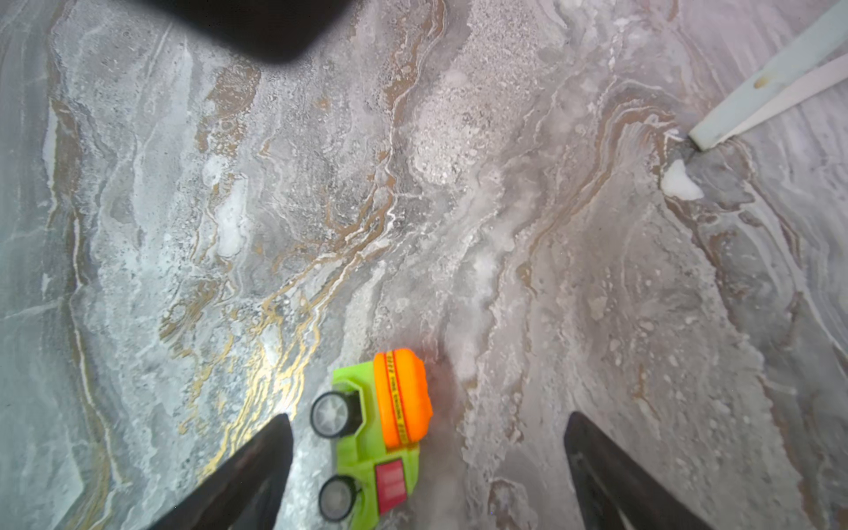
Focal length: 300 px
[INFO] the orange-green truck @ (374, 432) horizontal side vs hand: left
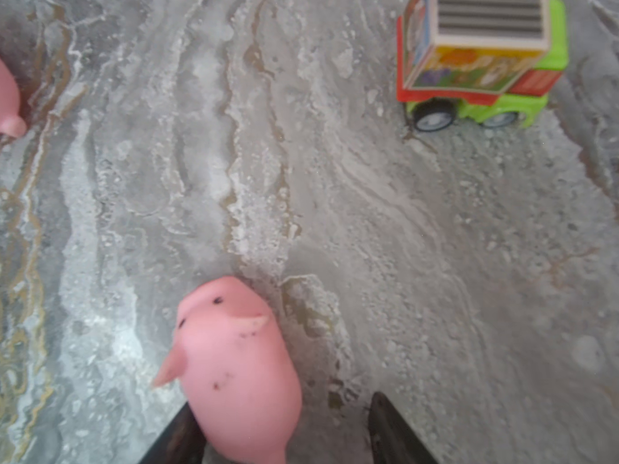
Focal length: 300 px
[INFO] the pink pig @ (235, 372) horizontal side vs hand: left
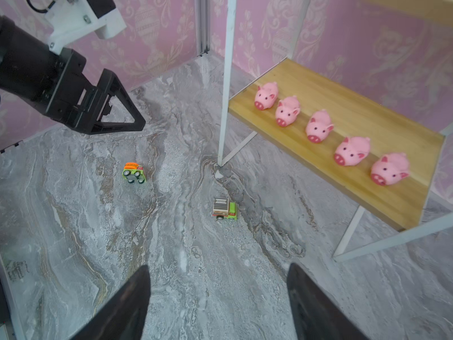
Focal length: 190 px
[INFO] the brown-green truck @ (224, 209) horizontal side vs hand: right
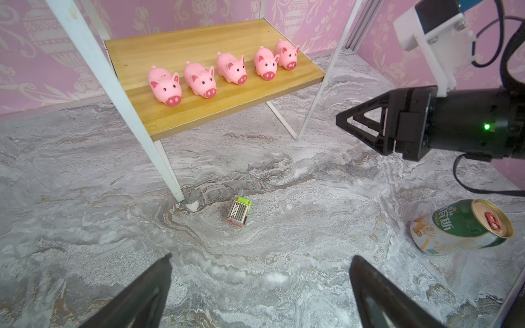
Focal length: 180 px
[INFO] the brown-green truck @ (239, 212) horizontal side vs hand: left
